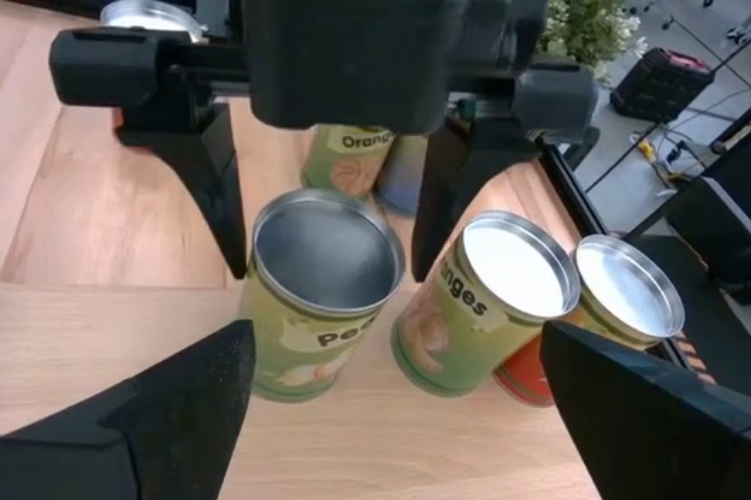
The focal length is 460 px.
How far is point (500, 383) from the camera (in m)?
0.307
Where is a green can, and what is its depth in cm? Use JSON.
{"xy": [320, 296], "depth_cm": 18.6}
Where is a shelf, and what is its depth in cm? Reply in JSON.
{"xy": [81, 306], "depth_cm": 25.4}
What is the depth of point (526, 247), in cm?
25.2
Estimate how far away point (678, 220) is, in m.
2.081
